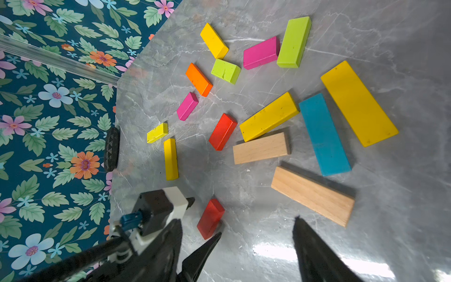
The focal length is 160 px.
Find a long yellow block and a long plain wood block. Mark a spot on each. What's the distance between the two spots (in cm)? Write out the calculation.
Long yellow block: pixel (373, 127), depth ≈ 15.8 cm
Long plain wood block: pixel (321, 199), depth ≈ 17.9 cm
Difference in the image plane ≈ 8.4 cm
Depth difference = 17.9 - 15.8 = 2.1 cm
Total distance = √(difference in the image plane² + depth difference²) = √(8.4² + 2.1²) = 8.7 cm
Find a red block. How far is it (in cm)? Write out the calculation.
Pixel: (213, 212)
Edges: (202, 235), (219, 202)
Apparent size = √((219 - 202)² + (235 - 202)²) = 37 px
Real size ≈ 6.4 cm
Distance from the camera = focal length × real size / apparent size = 160 × 6.4 / 37 = 27.7 cm
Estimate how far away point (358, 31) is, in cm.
18.6
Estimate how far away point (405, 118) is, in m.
0.154
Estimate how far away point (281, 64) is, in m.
0.231
